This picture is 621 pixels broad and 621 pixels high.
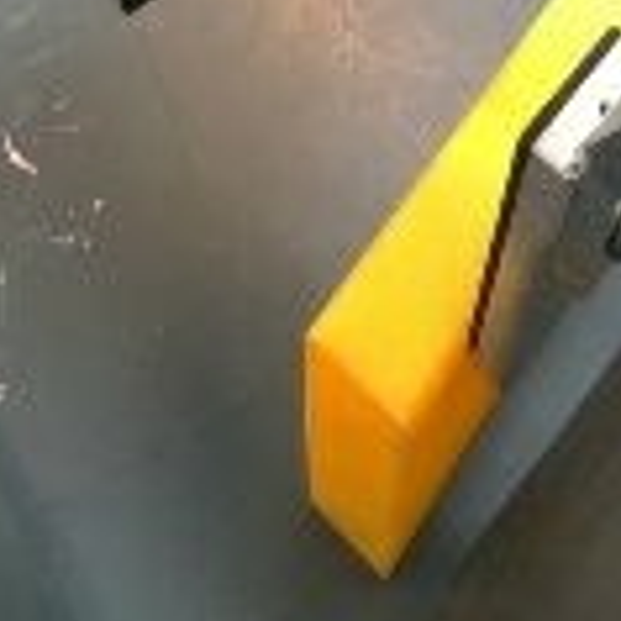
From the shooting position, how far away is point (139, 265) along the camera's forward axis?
7.65 inches

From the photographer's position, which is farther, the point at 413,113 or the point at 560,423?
the point at 413,113

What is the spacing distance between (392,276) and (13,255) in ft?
0.330

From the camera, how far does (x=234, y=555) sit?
0.550 feet

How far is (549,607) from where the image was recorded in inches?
5.39

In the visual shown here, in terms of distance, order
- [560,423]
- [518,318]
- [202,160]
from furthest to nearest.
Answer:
[202,160] → [560,423] → [518,318]

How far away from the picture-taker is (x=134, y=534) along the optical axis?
0.169m

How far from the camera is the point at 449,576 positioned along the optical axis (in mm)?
167

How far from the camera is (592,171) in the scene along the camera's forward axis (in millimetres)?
105

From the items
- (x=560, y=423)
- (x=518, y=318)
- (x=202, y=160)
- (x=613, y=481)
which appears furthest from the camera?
(x=202, y=160)

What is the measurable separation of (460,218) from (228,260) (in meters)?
0.067

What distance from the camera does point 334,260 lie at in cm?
19.5

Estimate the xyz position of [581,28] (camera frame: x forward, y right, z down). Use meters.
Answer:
(0.161, 0.053, -0.041)

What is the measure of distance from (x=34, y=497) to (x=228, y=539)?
0.139ft

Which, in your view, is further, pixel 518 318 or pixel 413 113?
pixel 413 113

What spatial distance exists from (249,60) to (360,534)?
0.105m

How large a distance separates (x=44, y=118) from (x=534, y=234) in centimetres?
14.3

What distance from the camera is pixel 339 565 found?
0.548 ft

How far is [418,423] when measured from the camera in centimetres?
13.5

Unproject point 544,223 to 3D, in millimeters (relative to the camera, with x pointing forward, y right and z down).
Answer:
(112, 32, -9)

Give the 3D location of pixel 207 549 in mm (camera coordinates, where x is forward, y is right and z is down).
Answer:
(168, -21, 37)

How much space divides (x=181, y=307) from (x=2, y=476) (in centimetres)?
4.8
